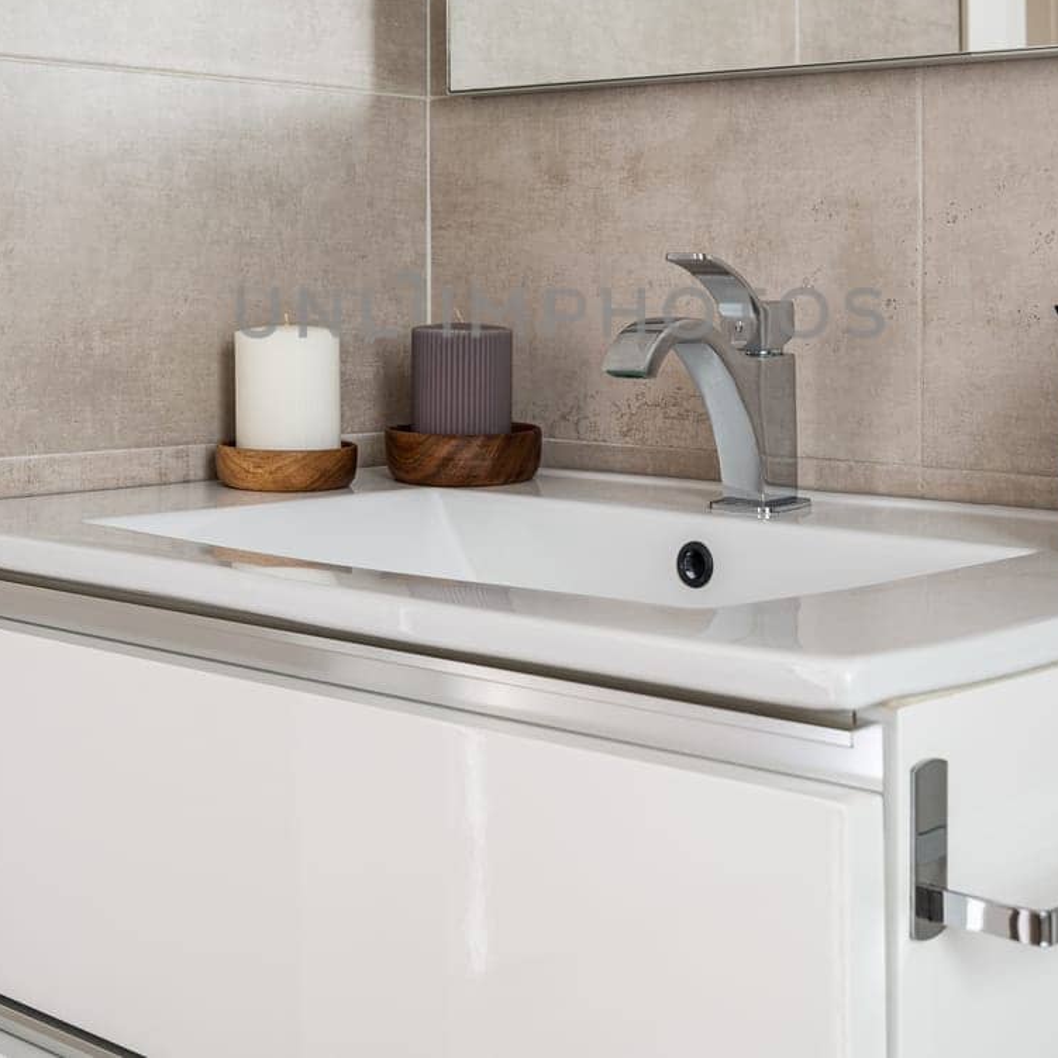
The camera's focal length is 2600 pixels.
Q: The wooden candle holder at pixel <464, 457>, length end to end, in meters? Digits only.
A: 0.10
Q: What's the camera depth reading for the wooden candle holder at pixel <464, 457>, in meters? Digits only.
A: 1.69
